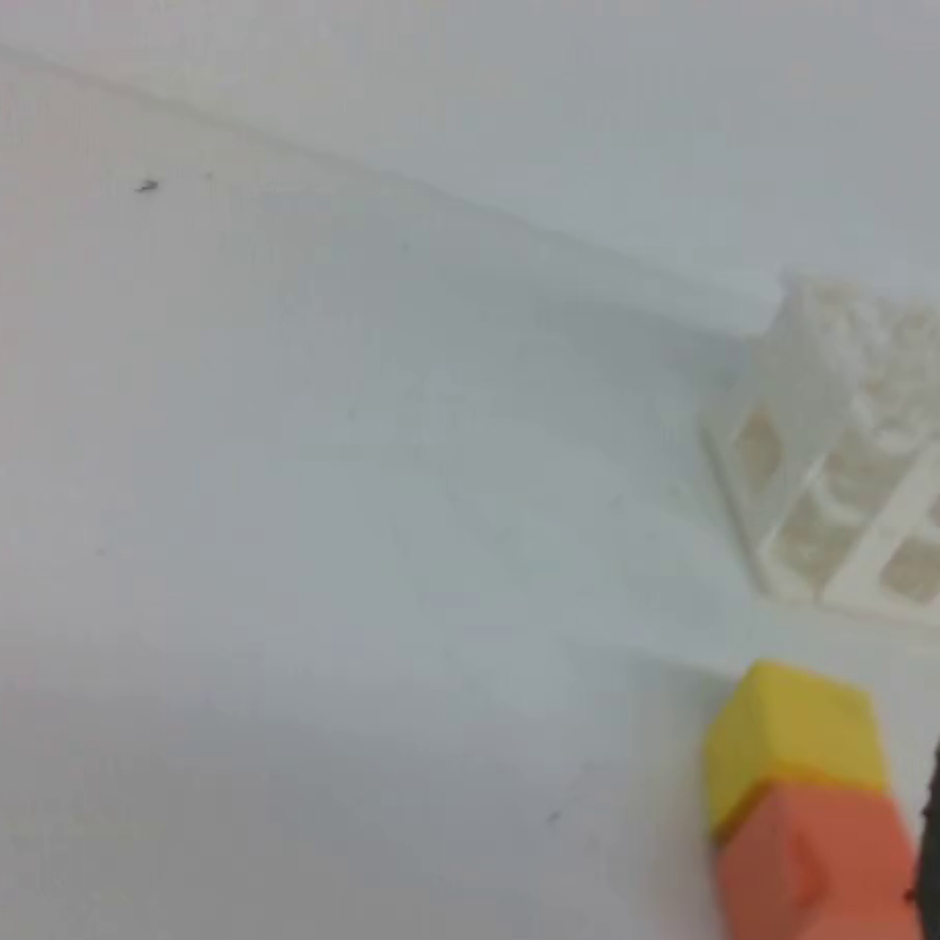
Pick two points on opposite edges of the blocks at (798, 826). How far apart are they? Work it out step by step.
True size ≈ 5.1 cm
Edge pixels: (708, 837), (900, 814)
Size in pixels = sqrt((900 - 708)^2 + (837 - 814)^2) = 193 px
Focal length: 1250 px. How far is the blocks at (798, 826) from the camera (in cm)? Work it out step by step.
Distance from the camera = focal length * true size / size in pixels = 1250 * 5.1 / 193 = 33.0 cm
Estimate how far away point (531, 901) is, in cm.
30.0
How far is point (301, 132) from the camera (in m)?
0.58
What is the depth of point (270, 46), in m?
0.56
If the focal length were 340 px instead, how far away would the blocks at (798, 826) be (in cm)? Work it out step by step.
Distance from the camera = focal length * true size / size in pixels = 340 * 5.1 / 193 = 9.0 cm
